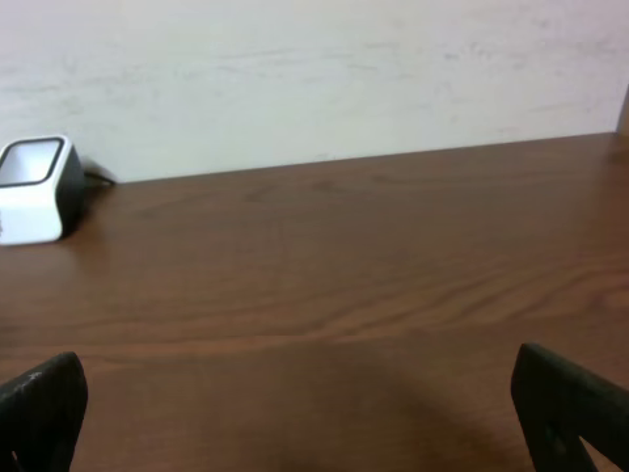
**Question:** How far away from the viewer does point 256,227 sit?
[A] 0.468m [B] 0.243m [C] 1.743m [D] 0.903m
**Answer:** A

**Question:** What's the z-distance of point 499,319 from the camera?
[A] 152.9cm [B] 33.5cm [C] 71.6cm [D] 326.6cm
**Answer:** B

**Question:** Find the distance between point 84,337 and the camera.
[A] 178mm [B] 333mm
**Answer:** B

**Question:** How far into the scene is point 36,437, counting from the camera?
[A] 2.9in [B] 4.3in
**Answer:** A

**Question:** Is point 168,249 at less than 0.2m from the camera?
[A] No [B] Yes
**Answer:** A

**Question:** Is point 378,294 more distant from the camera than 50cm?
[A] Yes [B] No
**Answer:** B

